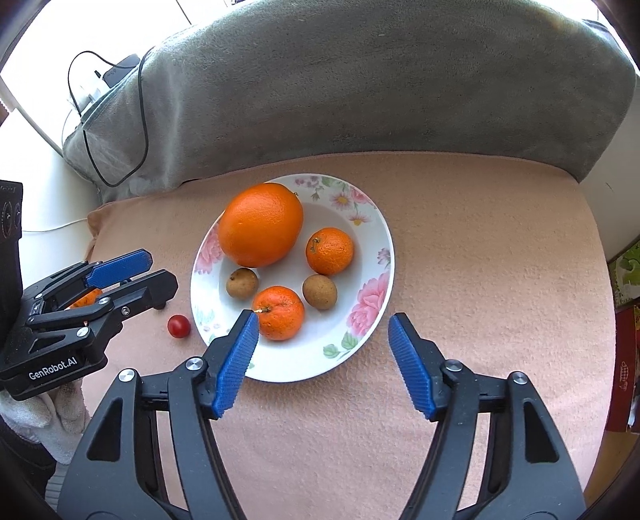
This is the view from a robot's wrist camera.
What distance separates the surface at (280, 310) from the floral white plate at (381, 280)?
1. 74 millimeters 2. 29 millimeters 3. 117 millimeters 4. 47 millimeters
1.
Depth of the floral white plate at (381, 280) from the viewer?
1. 553 millimeters 2. 91 millimeters 3. 166 millimeters 4. 303 millimeters
3.
What is the Euclidean distance between the surface at (375, 449) and the surface at (467, 276)?
1. 153 millimeters 2. 15 millimeters 3. 71 millimeters 4. 33 millimeters
1.
Identify whichever of the surface at (180, 206) and the surface at (280, 310) lies farther from the camera.
1. the surface at (280, 310) 2. the surface at (180, 206)
2.
Measure the surface at (401, 75) to the surface at (180, 206), straight line.
1. 579 millimeters 2. 318 millimeters
2.
Is the camera closer to the surface at (328, 84) than to the surface at (375, 449)?
1. Yes 2. No
2.
